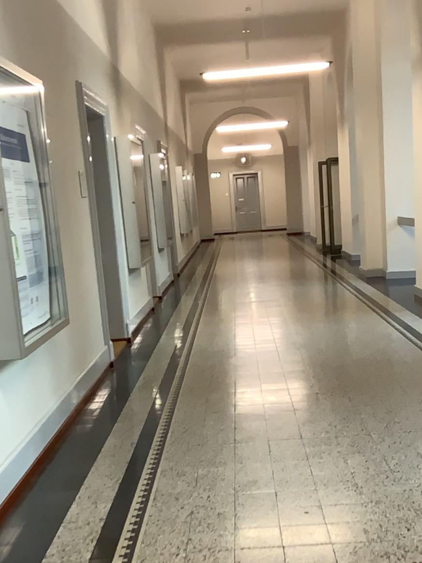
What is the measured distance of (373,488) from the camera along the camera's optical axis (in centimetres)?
366

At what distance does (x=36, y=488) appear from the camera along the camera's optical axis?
13.3ft

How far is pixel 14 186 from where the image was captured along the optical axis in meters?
4.23

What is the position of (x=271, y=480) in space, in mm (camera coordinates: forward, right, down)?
(3855, 306, 1005)

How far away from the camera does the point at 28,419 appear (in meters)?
4.35

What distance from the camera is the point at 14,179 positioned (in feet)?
13.9

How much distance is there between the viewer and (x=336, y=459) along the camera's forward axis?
13.4 feet

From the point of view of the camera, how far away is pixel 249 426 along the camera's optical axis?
4761mm

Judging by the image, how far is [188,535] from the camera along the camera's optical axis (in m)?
3.30

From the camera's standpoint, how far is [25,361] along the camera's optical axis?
4.33 metres
